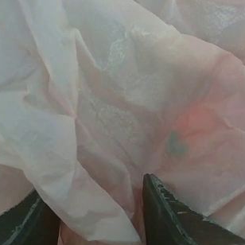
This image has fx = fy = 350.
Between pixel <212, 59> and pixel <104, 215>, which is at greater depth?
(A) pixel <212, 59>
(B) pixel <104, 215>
A
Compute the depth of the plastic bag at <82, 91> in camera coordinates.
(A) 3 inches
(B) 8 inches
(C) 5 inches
C
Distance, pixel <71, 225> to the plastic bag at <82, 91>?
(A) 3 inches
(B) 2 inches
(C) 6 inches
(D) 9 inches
B
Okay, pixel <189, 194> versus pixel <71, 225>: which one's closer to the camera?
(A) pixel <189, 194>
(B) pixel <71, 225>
B
